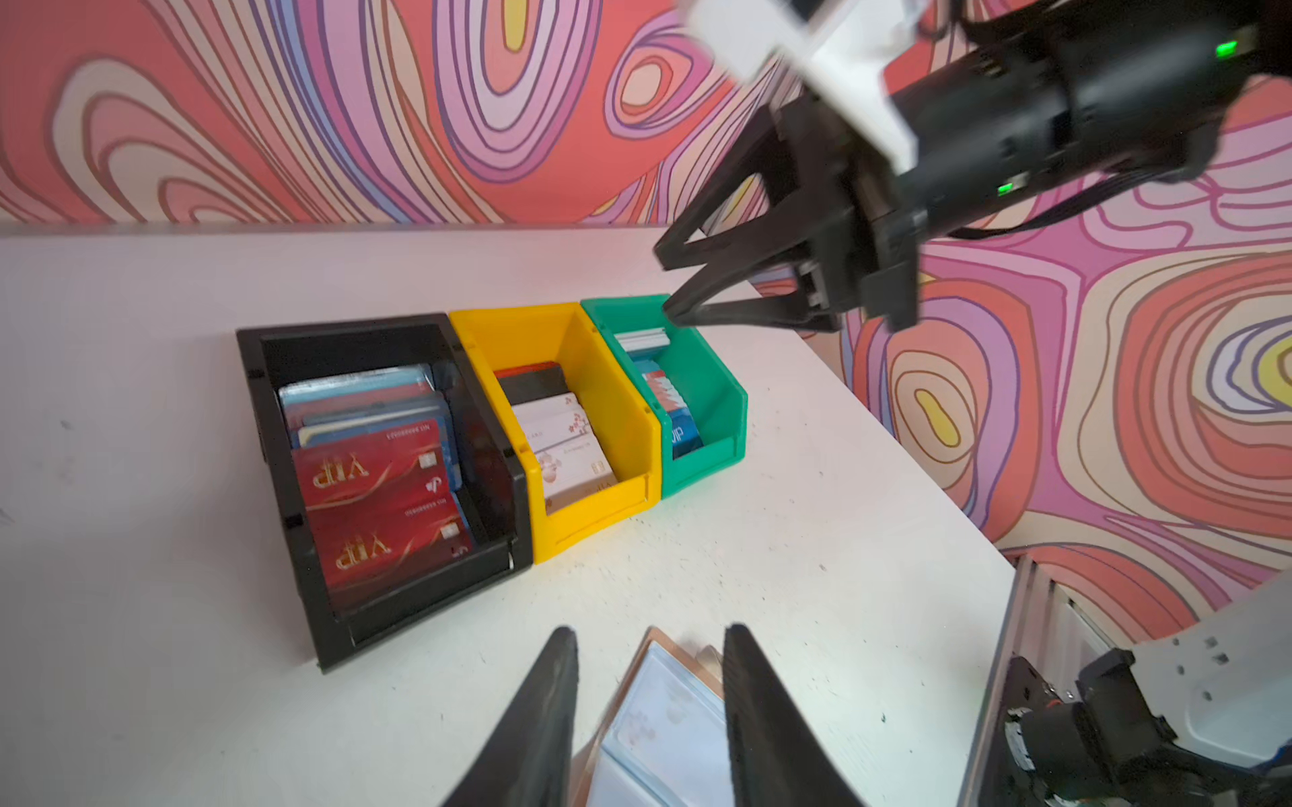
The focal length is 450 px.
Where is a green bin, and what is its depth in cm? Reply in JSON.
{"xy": [706, 391], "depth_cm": 47.8}
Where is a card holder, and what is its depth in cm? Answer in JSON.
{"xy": [665, 712], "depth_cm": 30.4}
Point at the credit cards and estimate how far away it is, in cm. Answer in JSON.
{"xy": [377, 489], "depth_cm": 30.5}
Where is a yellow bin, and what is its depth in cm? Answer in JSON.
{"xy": [594, 516], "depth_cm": 33.7}
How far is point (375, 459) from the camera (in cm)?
30.4
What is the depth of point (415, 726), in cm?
25.2
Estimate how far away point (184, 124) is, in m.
0.36
